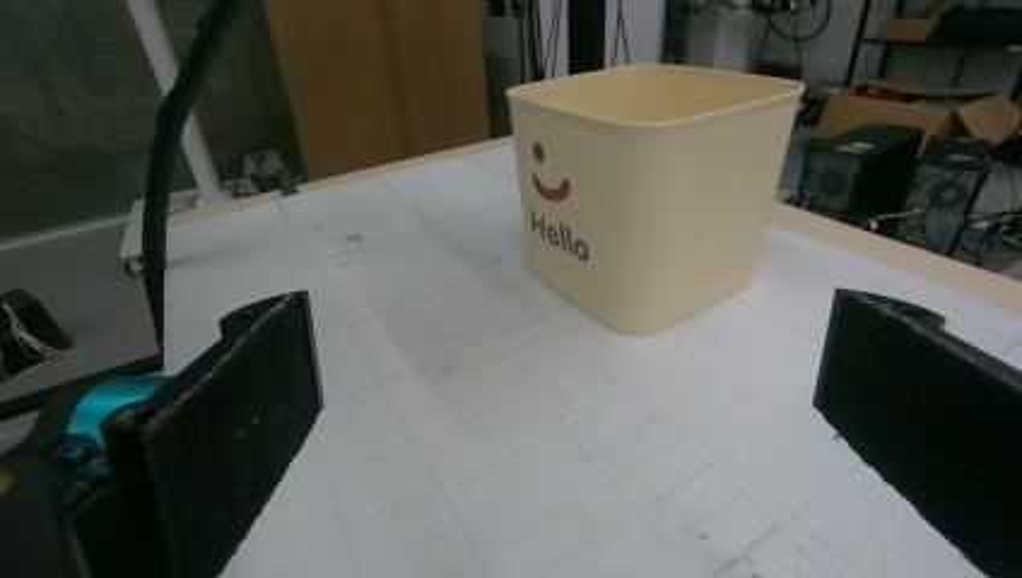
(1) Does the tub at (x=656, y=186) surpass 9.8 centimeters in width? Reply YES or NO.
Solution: YES.
